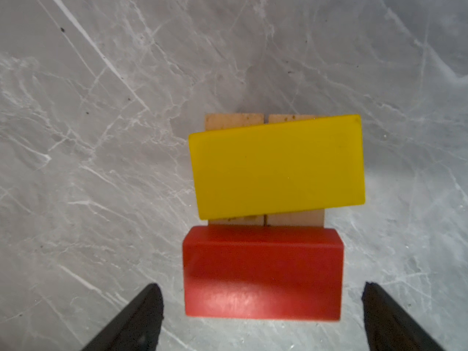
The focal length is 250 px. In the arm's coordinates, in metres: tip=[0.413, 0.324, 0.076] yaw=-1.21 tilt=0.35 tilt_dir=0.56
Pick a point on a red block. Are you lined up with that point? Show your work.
Red block: at (266, 273)
Spot straight below the gripper: (259, 296)
Error right in the image ~ 0.003 m
Error up in the image ~ 0.010 m
Image right, in the arm's axes = (cos(yaw), sin(yaw)) = (cos(-1.21), sin(-1.21)) = (0.353, -0.936)
Image up, in the arm's axes = (-sin(yaw), cos(yaw)) = (0.936, 0.353)
Move = error right * image right + error up * image up = 0.003 * (0.353, -0.936) + 0.010 * (0.936, 0.353) = (0.010, 0.001) m
Target = tip + move = (0.413, 0.324) + (0.010, 0.001) = (0.423, 0.325) m
Length of the move = sqrt(0.010**2 + 0.001**2) = 0.010 m
Lined up (within 0.02 m)? 0.010 < 0.02, so yes
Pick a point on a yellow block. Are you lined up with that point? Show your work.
Yellow block: at (286, 167)
Spot straight below the gripper: (259, 296)
Error right in the image ~ 0.009 m
Error up in the image ~ 0.047 m
Image right, in the arm's axes = (cos(yaw), sin(yaw)) = (cos(-1.21), sin(-1.21)) = (0.353, -0.936)
Image up, in the arm's axes = (-sin(yaw), cos(yaw)) = (0.936, 0.353)
Move = error right * image right + error up * image up = 0.009 * (0.353, -0.936) + 0.047 * (0.936, 0.353) = (0.047, 0.008) m
Target = tip + move = (0.413, 0.324) + (0.047, 0.008) = (0.460, 0.332) m
Length of the move = sqrt(0.047**2 + 0.008**2) = 0.048 m
Lined up (within 0.02 m)? 0.048 >= 0.02, so no
